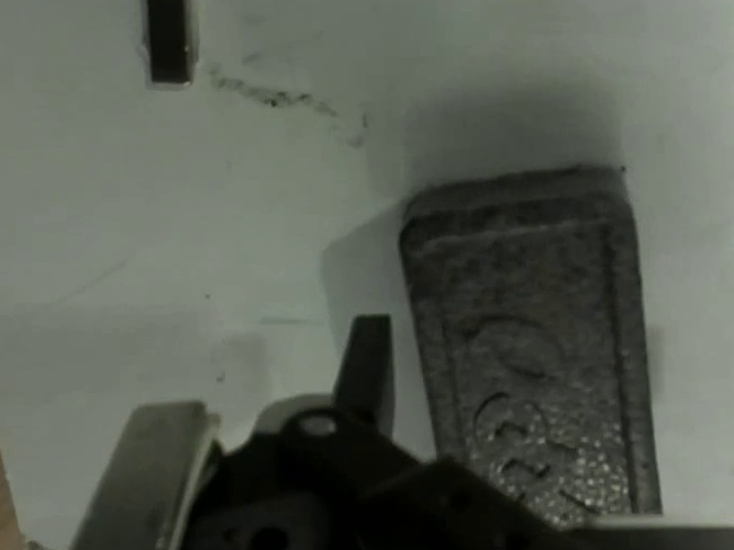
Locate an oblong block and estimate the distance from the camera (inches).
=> (529, 313), 7 in
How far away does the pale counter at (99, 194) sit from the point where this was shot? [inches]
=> 9 in
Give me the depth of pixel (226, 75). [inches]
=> 8 in
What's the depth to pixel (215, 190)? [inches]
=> 8 in
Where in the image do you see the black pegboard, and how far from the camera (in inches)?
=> I can't answer that: there isn't a black pegboard in the photo.
